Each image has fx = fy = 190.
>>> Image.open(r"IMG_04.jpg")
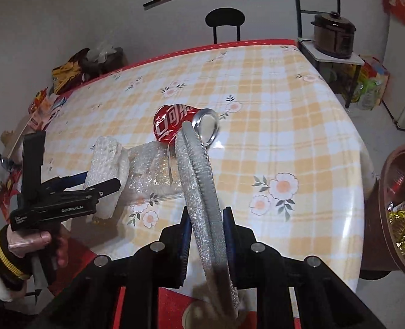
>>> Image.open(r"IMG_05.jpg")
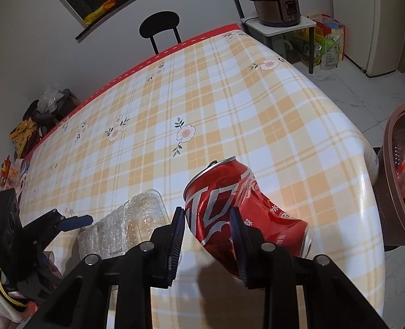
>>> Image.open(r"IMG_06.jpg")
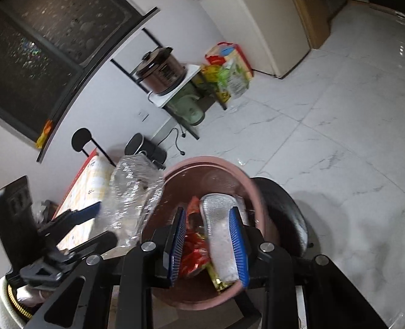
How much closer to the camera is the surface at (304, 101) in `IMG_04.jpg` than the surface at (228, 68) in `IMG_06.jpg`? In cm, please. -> 94.7cm.
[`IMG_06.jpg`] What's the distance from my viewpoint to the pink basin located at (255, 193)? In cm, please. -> Approximately 22.4cm.
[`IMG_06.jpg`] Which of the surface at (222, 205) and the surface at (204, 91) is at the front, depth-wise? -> The surface at (222, 205).
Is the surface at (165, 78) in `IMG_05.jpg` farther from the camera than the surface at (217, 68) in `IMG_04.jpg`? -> No.
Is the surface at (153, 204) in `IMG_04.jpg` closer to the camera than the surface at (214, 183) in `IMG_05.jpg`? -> No.
